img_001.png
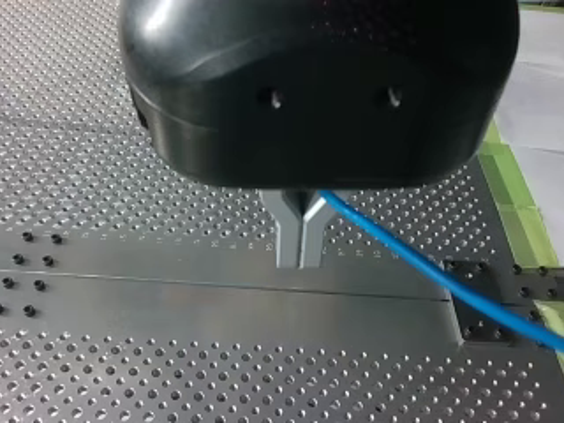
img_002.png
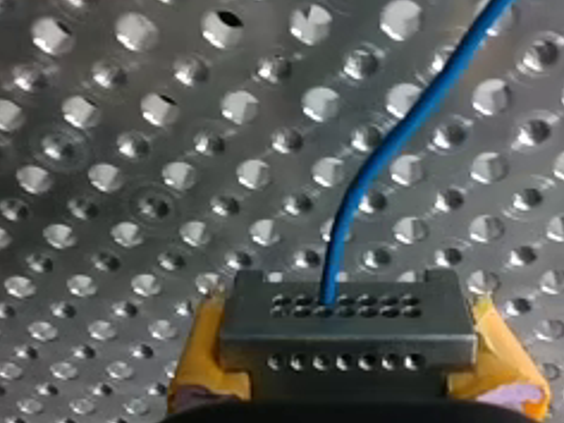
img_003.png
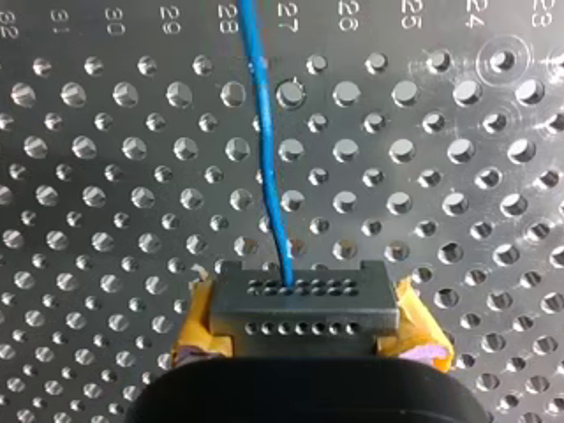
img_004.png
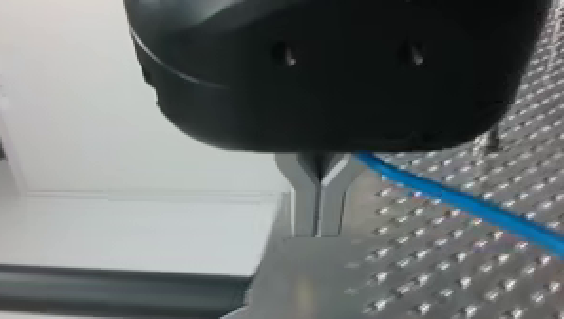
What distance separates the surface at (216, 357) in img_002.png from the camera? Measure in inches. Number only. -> 4.6
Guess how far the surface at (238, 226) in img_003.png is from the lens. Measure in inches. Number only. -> 8.3
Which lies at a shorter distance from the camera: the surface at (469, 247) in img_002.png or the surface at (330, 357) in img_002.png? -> surface at (330, 357) in img_002.png
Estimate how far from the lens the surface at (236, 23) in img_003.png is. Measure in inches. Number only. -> 7.1
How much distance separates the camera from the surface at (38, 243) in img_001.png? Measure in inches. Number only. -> 21.9
